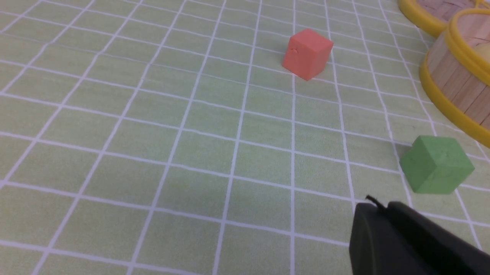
Operator: What's the actual width across the green cube at (436,164)?
Robot: roughly 0.054 meters
Operator: Looking at this photo, what's the depth of the green cube at (436,164)?
Robot: roughly 0.264 meters
